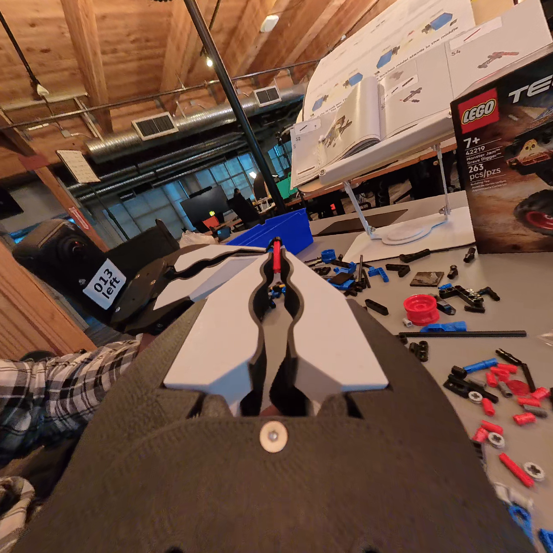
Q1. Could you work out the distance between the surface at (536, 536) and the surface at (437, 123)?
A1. 39.2 centimeters

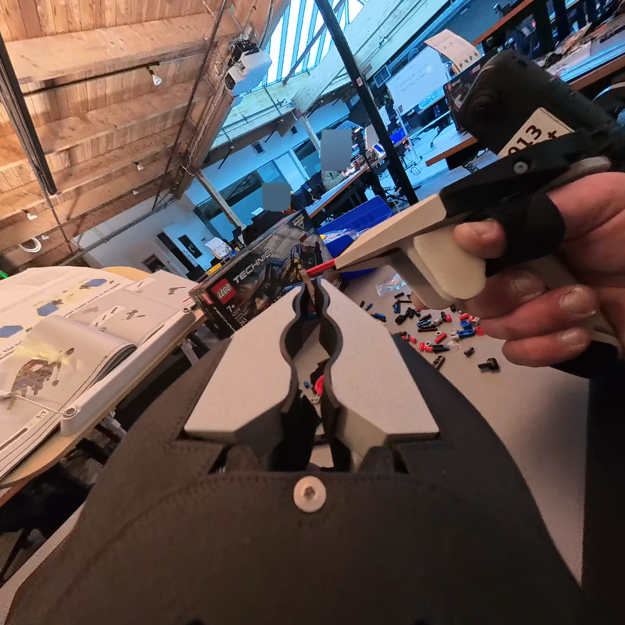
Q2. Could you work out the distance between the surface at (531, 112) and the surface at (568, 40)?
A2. 240.7 centimeters

